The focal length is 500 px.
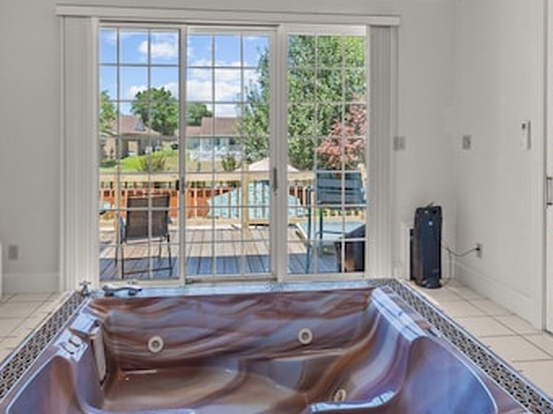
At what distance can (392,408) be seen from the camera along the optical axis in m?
2.29

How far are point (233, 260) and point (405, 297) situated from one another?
69.1 inches

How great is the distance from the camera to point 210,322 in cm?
277

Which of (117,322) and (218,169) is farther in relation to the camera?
(218,169)

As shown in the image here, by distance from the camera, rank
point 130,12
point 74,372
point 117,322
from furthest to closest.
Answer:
1. point 130,12
2. point 117,322
3. point 74,372

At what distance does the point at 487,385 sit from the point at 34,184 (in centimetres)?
317

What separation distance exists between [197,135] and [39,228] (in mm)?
1353

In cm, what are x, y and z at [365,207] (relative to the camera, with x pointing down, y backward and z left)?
(-2, -408, -71)

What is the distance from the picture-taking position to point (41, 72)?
3.51 metres

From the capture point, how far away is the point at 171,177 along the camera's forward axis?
3.85 m

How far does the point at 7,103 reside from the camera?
351 centimetres

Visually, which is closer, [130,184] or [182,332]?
[182,332]

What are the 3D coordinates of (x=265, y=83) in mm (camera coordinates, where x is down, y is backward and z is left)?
(-987, -3855, 88)

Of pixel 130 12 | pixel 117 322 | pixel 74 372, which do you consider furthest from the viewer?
pixel 130 12

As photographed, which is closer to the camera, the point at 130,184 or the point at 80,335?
the point at 80,335

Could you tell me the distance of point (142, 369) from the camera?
269cm

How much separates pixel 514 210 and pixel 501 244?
0.93 ft

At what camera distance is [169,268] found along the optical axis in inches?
157

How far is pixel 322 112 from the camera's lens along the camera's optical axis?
3955mm

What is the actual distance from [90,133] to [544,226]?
3092mm

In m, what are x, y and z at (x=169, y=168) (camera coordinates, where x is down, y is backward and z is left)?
(-0.31, -3.84, 0.83)

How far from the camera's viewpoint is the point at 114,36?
3641 millimetres

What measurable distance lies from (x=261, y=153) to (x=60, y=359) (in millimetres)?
2250
